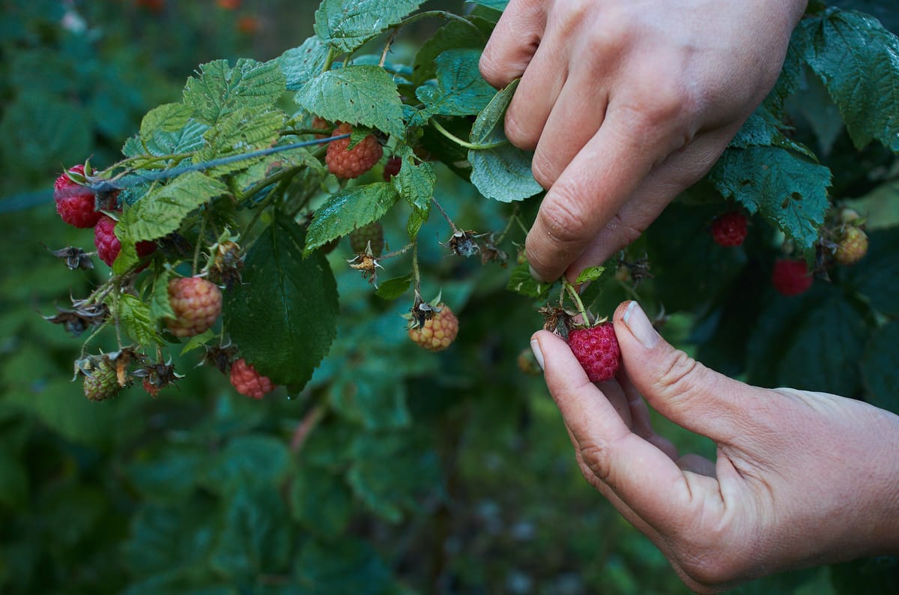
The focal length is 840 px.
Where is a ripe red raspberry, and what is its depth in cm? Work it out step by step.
Location: (75, 201)
Endpoints: (62, 174), (87, 226)
Size in the image = √((87 − 62)² + (226 − 174)²) = 58 px
Actual size ≈ 2.0 cm
Depth = focal length × actual size ÷ size in the image = 840 × 2.0 ÷ 58 = 29.0 cm
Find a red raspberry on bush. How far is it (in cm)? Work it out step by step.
Location: (112, 242)
Endpoints: (94, 233), (150, 253)
Size in the image = √((150 − 94)² + (253 − 233)²) = 59 px
Actual size ≈ 2.1 cm
Depth = focal length × actual size ÷ size in the image = 840 × 2.1 ÷ 59 = 29.9 cm
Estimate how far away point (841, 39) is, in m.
0.34
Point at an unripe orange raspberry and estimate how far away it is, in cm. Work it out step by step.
Location: (192, 306)
Endpoints: (184, 336), (199, 278)
Size in the image = √((199 − 184)² + (336 − 278)²) = 60 px
Actual size ≈ 2.0 cm
Depth = focal length × actual size ÷ size in the image = 840 × 2.0 ÷ 60 = 28.0 cm
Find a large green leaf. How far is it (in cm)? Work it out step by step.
Location: (282, 306)
Endpoints: (282, 219), (286, 384)
Size in the image = √((286 − 282)² + (384 − 219)²) = 165 px
Actual size ≈ 6.4 cm
Depth = focal length × actual size ÷ size in the image = 840 × 6.4 ÷ 165 = 32.6 cm
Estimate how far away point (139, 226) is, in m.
0.27
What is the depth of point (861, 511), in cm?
29.7
